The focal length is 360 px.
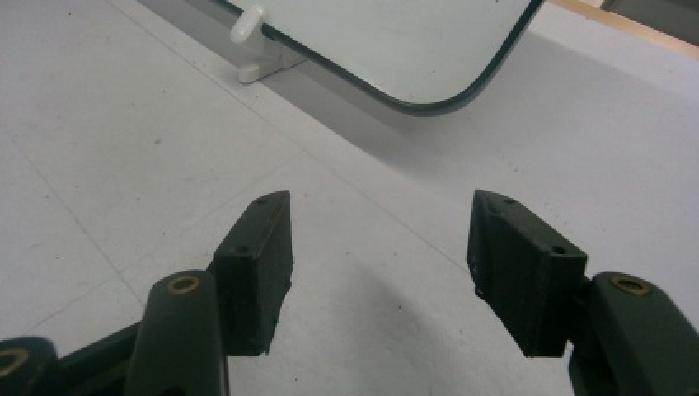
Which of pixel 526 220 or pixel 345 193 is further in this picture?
pixel 345 193

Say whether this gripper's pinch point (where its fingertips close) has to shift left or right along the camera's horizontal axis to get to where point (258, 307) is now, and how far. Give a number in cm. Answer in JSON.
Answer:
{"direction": "left", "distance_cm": 2.7}

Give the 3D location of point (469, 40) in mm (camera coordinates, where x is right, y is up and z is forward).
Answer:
(51, 66, 150)

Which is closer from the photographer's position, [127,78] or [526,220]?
[526,220]

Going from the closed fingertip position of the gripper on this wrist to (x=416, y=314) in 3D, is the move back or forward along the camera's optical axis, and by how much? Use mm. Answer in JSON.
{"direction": "forward", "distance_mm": 19}

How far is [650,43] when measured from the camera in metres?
0.292

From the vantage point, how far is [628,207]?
0.179 m

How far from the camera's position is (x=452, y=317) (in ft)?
0.435

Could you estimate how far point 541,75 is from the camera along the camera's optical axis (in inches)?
9.65

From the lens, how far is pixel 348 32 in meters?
0.169

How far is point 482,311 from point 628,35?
0.303m

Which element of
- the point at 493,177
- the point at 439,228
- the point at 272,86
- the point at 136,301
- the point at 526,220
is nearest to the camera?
the point at 526,220

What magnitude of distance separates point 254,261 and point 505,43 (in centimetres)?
13.6

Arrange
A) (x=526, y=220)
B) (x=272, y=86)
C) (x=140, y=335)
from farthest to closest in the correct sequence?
1. (x=272, y=86)
2. (x=526, y=220)
3. (x=140, y=335)

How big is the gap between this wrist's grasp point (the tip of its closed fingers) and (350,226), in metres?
0.041

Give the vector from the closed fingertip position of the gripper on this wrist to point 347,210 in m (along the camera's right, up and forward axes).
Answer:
(-0.010, 0.001, 0.044)

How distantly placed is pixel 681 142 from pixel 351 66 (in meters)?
0.210

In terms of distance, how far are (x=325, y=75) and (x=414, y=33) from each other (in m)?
0.071

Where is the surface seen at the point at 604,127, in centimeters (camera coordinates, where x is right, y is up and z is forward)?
(15.6, 4.3, 21.7)

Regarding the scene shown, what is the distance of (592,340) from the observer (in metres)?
0.063

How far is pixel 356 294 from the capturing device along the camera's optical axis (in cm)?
13.4

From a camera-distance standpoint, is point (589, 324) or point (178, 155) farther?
point (178, 155)

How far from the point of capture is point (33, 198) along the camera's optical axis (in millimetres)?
144

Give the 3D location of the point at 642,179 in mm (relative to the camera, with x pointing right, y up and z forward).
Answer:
(159, 10, 193)

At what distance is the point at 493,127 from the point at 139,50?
0.212 m

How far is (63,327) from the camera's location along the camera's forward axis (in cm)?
11.7

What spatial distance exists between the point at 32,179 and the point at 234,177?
8.2cm
